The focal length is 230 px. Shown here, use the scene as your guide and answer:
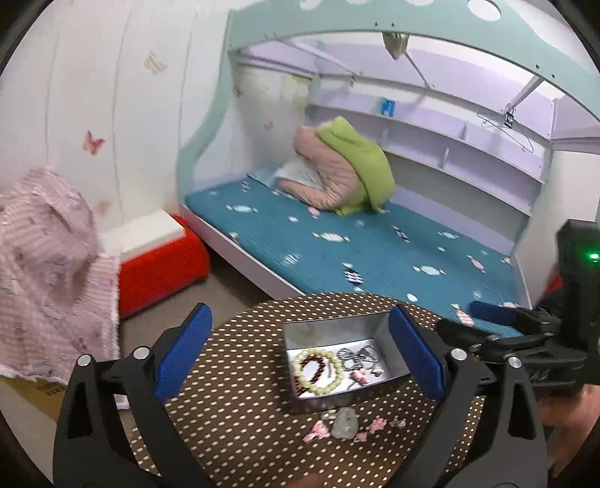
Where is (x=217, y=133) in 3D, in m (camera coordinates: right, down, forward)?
(-0.517, -0.681, 1.265)

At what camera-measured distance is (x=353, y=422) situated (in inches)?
7.77

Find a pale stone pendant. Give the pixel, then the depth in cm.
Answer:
[345,422], 19.6 cm

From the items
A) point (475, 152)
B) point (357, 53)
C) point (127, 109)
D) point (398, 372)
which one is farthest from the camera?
point (357, 53)

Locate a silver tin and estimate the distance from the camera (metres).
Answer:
(379, 330), 0.292 metres

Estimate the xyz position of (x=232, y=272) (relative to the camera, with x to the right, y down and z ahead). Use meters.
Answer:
(-0.429, 0.193, 1.407)

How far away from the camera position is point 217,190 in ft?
4.535

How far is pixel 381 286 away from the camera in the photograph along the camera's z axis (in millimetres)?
842

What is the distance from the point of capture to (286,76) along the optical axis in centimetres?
141.9

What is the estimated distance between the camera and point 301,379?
0.237 metres

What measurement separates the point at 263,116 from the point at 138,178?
3.159ft

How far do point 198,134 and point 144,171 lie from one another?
382 millimetres

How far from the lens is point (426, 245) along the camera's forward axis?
3.788 ft

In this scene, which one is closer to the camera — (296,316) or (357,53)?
(296,316)

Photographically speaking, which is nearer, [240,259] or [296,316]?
[296,316]

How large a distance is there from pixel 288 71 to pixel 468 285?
5.958 ft

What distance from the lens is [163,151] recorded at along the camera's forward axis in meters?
1.053

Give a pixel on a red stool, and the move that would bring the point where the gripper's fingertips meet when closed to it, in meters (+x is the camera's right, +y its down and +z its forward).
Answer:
[161, 267], offset (-0.683, 0.090, 0.856)

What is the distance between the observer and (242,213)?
118.6 cm

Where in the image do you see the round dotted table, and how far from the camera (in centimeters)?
(244,413), 20.1 centimeters

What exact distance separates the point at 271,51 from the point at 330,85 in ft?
2.049

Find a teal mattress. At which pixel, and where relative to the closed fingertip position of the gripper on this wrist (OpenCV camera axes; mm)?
(356,244), offset (270, -22, 949)

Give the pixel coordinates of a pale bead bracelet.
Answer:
(334, 385)
